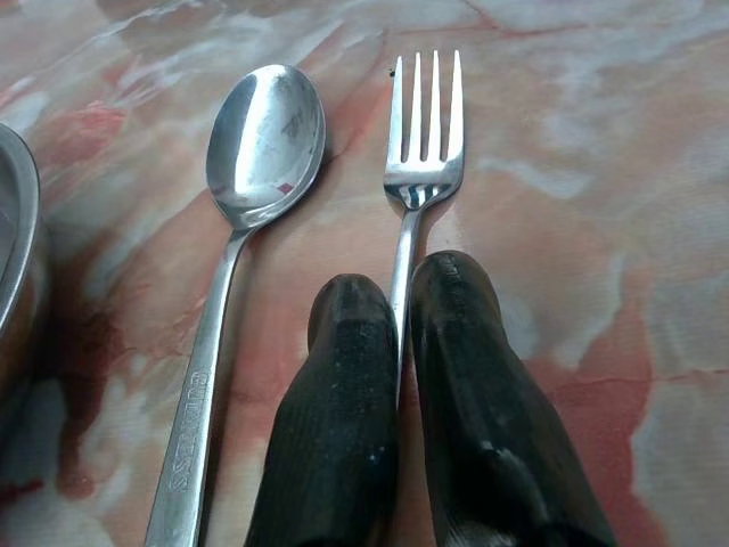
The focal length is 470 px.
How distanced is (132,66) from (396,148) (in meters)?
0.17

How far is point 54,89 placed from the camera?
0.24m

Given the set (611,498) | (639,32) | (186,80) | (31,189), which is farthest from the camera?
(186,80)

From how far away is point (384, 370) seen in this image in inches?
2.78

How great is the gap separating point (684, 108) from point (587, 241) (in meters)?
0.06

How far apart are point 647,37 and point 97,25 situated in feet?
0.95

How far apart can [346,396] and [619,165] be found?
109 mm

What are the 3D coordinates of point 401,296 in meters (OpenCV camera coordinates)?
(0.008, 0.006, 0.119)

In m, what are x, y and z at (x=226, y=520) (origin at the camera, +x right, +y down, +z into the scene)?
(-0.031, 0.053, 0.098)

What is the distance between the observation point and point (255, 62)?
20.5cm

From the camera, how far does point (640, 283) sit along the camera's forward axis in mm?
108

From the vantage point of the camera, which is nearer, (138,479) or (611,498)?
(611,498)

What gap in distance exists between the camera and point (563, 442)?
0.209 ft

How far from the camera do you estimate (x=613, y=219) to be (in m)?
0.12

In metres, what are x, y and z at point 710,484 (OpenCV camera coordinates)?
(0.062, 0.038, 0.084)

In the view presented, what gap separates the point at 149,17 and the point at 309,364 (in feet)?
0.90

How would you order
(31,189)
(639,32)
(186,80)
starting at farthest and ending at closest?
(186,80) → (639,32) → (31,189)

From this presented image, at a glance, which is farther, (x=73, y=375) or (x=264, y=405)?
(x=73, y=375)

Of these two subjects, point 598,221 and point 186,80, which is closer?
point 598,221

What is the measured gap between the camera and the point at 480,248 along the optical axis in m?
0.12

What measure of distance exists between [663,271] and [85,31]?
1.061ft

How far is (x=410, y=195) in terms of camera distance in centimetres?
13.5

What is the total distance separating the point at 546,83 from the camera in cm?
15.5
